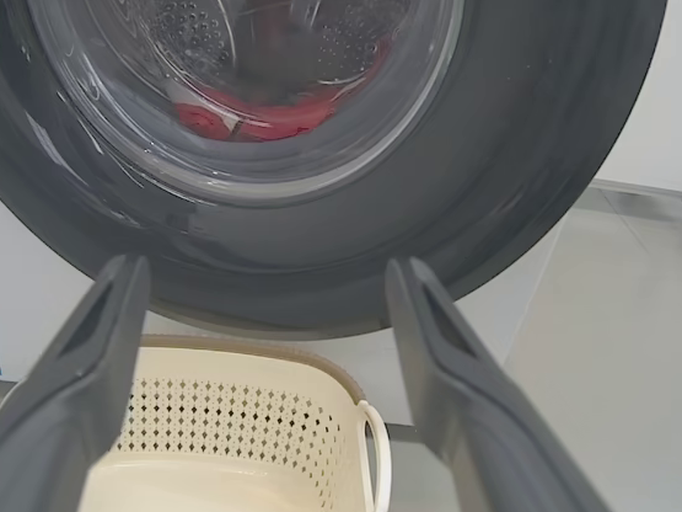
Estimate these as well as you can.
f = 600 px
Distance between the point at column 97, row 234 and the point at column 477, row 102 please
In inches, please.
About 11.8 inches.
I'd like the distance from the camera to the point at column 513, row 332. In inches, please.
About 23.6 inches.
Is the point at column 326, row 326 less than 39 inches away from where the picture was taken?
Yes.
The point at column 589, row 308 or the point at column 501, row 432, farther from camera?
The point at column 589, row 308.
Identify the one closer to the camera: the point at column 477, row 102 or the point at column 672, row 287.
The point at column 477, row 102.
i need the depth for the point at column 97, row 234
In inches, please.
About 18.0 inches.
